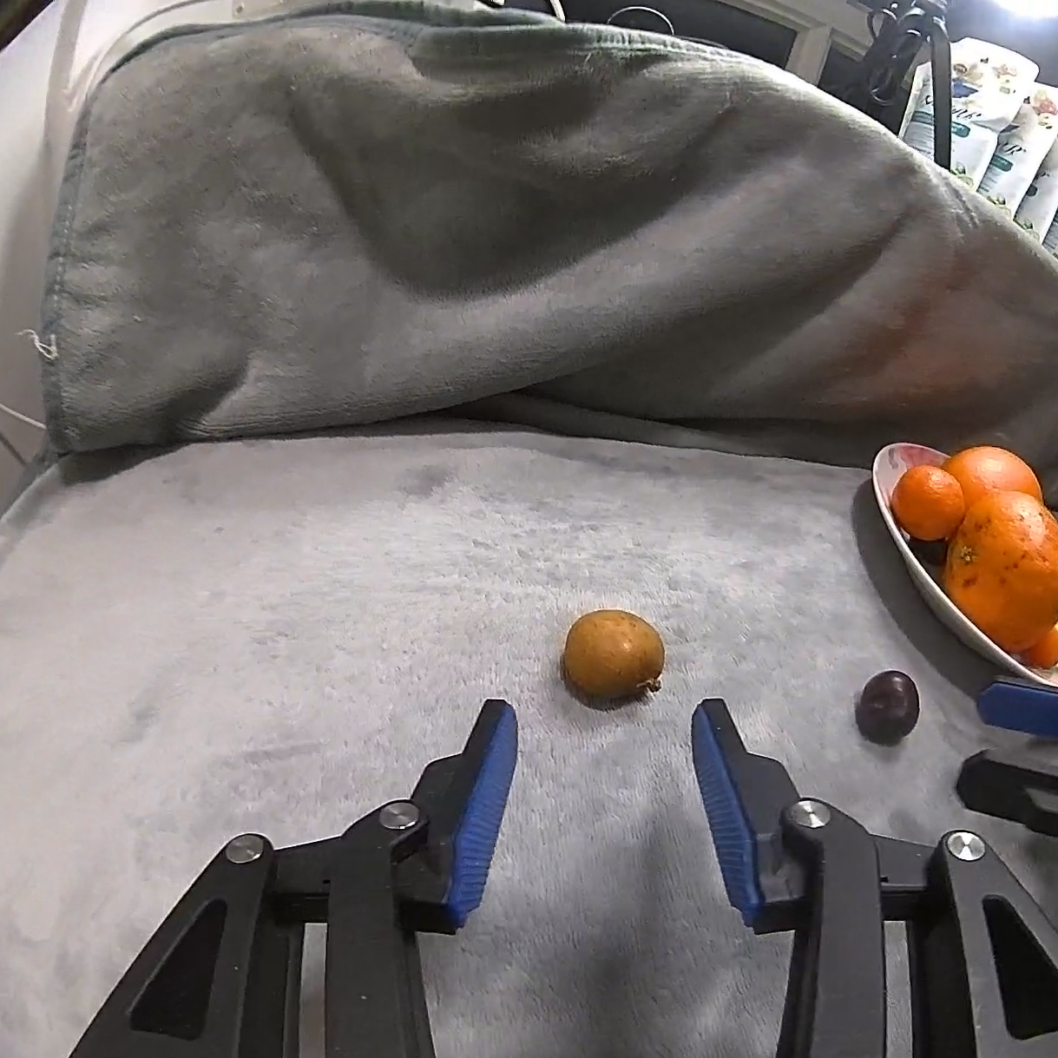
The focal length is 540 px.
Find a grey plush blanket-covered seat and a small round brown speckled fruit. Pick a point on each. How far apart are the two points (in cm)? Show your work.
Grey plush blanket-covered seat: pixel (660, 287), depth: about 19.7 cm
Small round brown speckled fruit: pixel (613, 656), depth: about 14.7 cm
Difference across the image: about 14.3 cm
Depth difference = 19.7 - 14.7 = 5.0 cm
Distance = sqrt(difference across the image^2 + depth difference^2) = sqrt(14.3^2 + 5.0^2) = 15.1 cm
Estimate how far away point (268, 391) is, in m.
0.188
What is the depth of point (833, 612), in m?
0.208
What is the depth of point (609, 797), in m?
0.139
